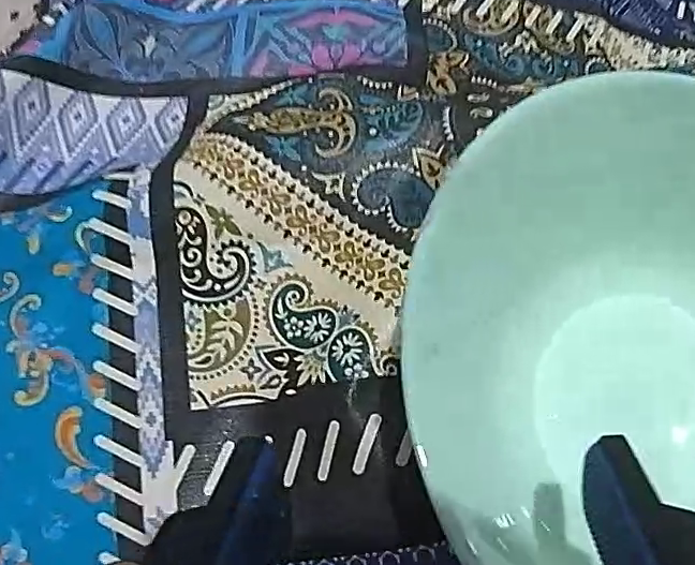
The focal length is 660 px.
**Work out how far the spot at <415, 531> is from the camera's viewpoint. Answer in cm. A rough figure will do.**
Its depth is about 14 cm.

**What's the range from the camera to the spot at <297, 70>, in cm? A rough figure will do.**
The spot at <297, 70> sits about 21 cm away.

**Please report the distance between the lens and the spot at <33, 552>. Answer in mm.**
It's roughly 143 mm from the lens.

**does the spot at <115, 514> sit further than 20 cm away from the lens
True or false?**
False

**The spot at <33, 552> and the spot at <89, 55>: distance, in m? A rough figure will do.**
I'd say 0.16 m.

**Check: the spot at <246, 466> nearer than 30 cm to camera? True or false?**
True

